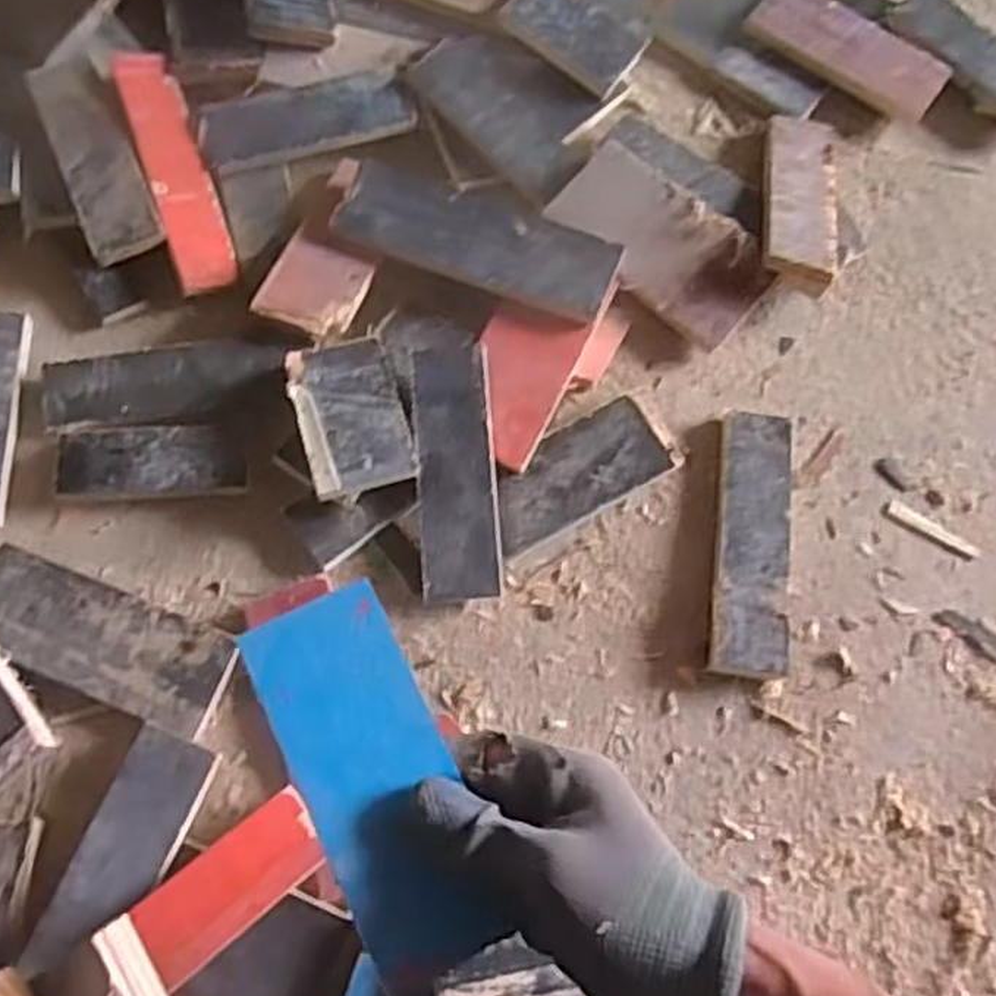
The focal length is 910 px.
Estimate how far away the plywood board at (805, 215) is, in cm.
64.0
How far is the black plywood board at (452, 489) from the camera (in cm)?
55.8
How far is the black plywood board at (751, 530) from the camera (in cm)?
56.3
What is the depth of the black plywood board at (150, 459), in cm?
57.3
